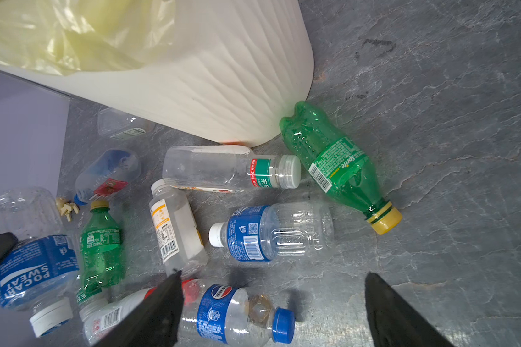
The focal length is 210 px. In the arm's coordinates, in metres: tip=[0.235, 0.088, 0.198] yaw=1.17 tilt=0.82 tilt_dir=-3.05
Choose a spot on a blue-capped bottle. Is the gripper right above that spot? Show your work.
Blue-capped bottle: at (229, 312)
Going straight down, the gripper lands at: (340, 242)
Gap right in the image ≈ -0.124 m
Gap up in the image ≈ -0.074 m
Image right, in the arm's axes = (cos(yaw), sin(yaw)) = (cos(1.17), sin(1.17)) = (0.390, 0.921)
Image up, in the arm's axes = (-sin(yaw), cos(yaw)) = (-0.921, 0.390)
Move = gap right × image right + gap up × image up = -0.124 × (0.390, 0.921) + (-0.074) × (-0.921, 0.390) = (0.020, -0.143) m
Target = tip + move = (0.235, 0.088) + (0.020, -0.143) = (0.255, -0.055) m
Distance to move = √(0.020² + (-0.143)²) = 0.144 m
Lined up (within 0.02 m)? 0.144 ≥ 0.02, so no
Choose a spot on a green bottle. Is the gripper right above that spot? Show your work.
Green bottle: at (337, 169)
Going straight down, the gripper lands at: (340, 242)
Gap right in the image ≈ 0.011 m
Gap up in the image ≈ 0.073 m
Image right, in the arm's axes = (cos(yaw), sin(yaw)) = (cos(1.17), sin(1.17)) = (0.390, 0.921)
Image up, in the arm's axes = (-sin(yaw), cos(yaw)) = (-0.921, 0.390)
Move = gap right × image right + gap up × image up = 0.011 × (0.390, 0.921) + 0.073 × (-0.921, 0.390) = (-0.063, 0.039) m
Target = tip + move = (0.235, 0.088) + (-0.063, 0.039) = (0.172, 0.127) m
Distance to move = √((-0.063)² + 0.039²) = 0.074 m
Lined up (within 0.02 m)? 0.074 ≥ 0.02, so no
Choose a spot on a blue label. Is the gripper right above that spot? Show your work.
Blue label: at (33, 264)
Going straight down, the gripper lands at: (340, 242)
Gap right in the image ≈ -0.306 m
Gap up in the image ≈ -0.020 m
Image right, in the arm's axes = (cos(yaw), sin(yaw)) = (cos(1.17), sin(1.17)) = (0.390, 0.921)
Image up, in the arm's axes = (-sin(yaw), cos(yaw)) = (-0.921, 0.390)
Move = gap right × image right + gap up × image up = -0.306 × (0.390, 0.921) + (-0.020) × (-0.921, 0.390) = (-0.101, -0.290) m
Target = tip + move = (0.235, 0.088) + (-0.101, -0.290) = (0.134, -0.202) m
Distance to move = √((-0.101)² + (-0.290)²) = 0.307 m
Lined up (within 0.02 m)? 0.307 ≥ 0.02, so no
